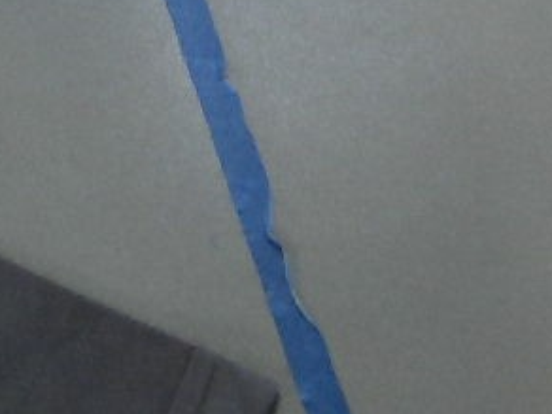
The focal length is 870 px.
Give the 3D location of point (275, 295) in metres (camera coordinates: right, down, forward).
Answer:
(0.000, 0.022, 0.214)

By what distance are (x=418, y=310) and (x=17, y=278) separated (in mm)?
99

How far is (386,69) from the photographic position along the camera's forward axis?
0.225 m

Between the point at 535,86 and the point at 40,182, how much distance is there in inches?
4.95

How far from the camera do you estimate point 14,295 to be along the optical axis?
214 mm

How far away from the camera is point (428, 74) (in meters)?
0.225

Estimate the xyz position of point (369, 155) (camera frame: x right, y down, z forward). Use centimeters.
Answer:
(2.3, -1.3, 22.1)

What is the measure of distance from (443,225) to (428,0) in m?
0.058

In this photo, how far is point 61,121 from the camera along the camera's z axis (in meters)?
0.222

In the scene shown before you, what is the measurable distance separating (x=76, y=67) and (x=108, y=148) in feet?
0.078

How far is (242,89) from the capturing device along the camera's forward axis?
0.224 m

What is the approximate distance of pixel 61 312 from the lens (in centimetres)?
21.3

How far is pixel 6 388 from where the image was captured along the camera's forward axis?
209 mm

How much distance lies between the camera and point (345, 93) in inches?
8.82

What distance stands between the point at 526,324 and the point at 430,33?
0.075 m

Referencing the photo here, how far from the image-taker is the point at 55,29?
22.7 centimetres

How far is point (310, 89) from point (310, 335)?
6.2cm

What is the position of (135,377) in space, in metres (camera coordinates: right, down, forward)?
(-0.034, 0.042, 0.210)
